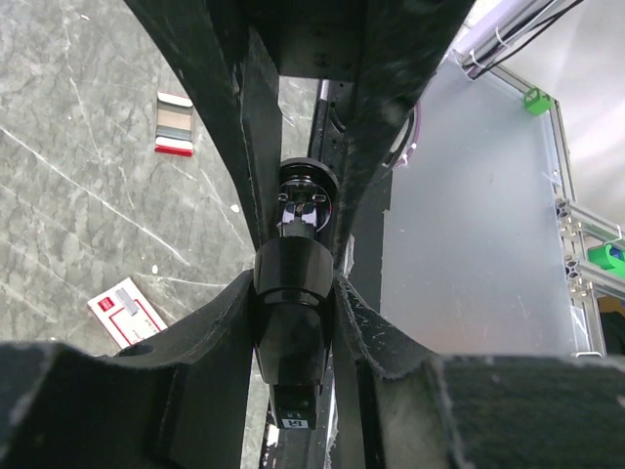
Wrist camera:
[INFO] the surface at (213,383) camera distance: 0.084 metres.
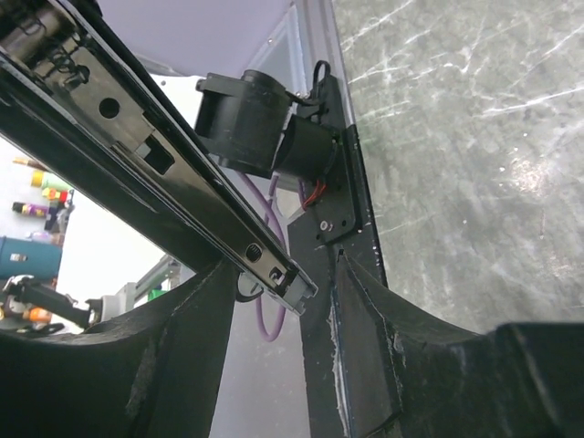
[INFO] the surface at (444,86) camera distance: 0.301 metres.
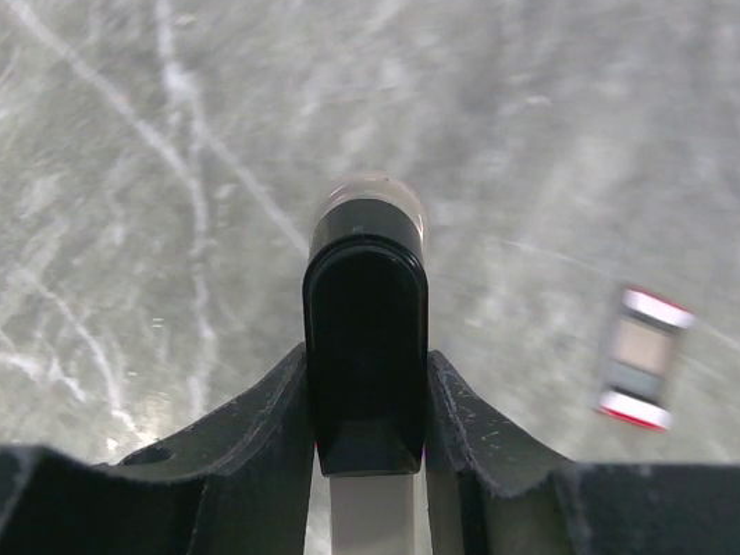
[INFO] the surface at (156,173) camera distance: 0.252 metres.
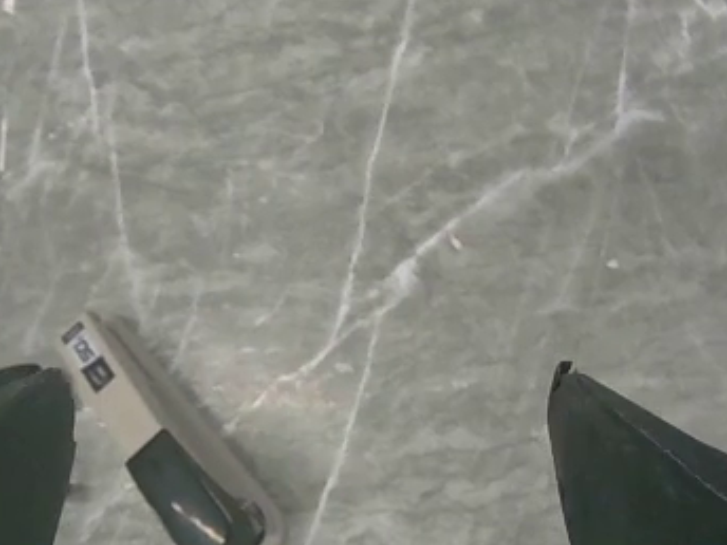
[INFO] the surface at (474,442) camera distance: 0.401 metres.
